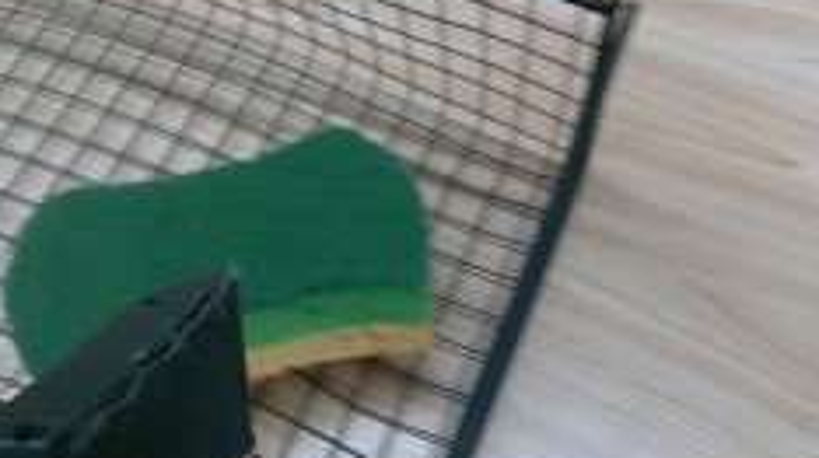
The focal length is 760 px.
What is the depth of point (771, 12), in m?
0.29
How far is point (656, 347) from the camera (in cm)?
22.7
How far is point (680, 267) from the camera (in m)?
0.24
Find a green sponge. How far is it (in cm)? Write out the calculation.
Position in the image: (236, 249)
Endpoints: (4, 304), (428, 230)
Size in pixels = sqrt((428 - 4)^2 + (304 - 230)^2) = 430 px
True size: about 10.1 cm
Distance = focal length * true size / size in pixels = 760 * 10.1 / 430 = 17.9 cm
